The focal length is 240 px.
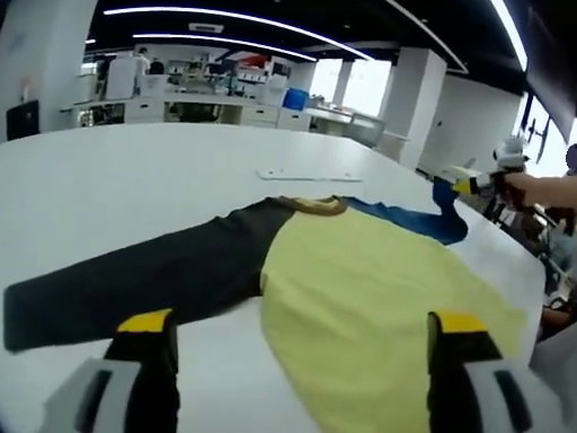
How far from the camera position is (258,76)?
19.894 ft

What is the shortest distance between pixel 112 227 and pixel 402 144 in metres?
4.264

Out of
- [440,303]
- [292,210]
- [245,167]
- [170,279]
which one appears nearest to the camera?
[170,279]

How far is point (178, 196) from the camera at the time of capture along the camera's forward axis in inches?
14.51

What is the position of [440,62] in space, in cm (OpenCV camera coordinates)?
(296.1, -306.2, 323.7)

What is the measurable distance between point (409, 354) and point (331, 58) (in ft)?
25.984

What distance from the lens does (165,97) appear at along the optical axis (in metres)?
1.859

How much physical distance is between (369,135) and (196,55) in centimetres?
585.9

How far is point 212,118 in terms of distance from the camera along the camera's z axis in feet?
9.869

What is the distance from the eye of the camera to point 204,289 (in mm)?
219

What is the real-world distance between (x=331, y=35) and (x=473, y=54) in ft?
11.188

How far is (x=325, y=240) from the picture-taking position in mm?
334

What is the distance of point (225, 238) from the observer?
0.966 feet

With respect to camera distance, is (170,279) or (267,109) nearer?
(170,279)

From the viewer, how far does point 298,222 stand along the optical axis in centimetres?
36.3

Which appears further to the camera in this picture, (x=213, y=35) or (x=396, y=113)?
(x=213, y=35)

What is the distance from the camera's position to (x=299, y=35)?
5.179m

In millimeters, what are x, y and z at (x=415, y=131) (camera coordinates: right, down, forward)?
(2419, -1640, 3884)

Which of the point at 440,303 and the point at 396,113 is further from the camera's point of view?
the point at 396,113

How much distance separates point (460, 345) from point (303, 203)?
0.357 m

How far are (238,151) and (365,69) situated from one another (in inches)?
256.84

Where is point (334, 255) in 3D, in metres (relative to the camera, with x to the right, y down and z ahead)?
(0.060, 0.051, 0.308)

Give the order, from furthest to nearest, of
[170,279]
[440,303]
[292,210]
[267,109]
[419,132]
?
1. [419,132]
2. [267,109]
3. [292,210]
4. [440,303]
5. [170,279]
